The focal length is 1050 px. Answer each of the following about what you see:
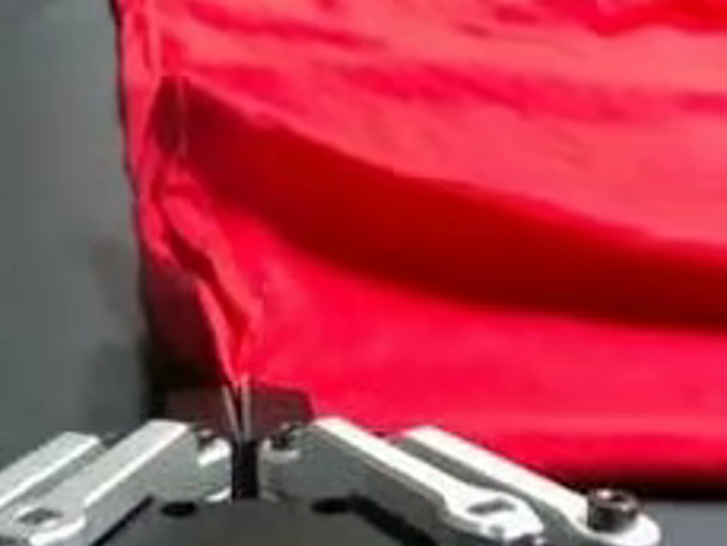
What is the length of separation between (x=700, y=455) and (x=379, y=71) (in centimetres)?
16.9

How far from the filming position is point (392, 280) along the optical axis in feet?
0.94

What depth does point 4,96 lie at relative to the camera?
31.4cm

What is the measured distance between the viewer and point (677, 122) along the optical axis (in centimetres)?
40.2

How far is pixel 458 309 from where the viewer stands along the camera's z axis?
0.29 metres

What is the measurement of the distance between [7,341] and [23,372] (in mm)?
11

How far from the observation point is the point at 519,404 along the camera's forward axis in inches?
10.67

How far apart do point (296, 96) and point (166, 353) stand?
129 millimetres

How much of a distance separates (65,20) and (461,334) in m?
0.19

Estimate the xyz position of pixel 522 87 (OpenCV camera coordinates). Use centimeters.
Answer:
(5.5, -6.7, 38.4)

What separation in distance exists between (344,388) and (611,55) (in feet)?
0.78

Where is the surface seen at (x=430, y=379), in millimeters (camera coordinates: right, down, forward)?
(15, 26, 270)

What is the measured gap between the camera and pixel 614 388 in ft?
0.93

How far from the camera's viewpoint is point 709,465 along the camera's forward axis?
268 millimetres

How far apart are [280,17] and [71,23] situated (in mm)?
81

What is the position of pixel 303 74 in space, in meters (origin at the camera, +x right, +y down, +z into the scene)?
(-0.022, -0.069, 0.362)

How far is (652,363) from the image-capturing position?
0.28m

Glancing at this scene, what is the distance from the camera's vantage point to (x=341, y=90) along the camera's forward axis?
14.16 inches
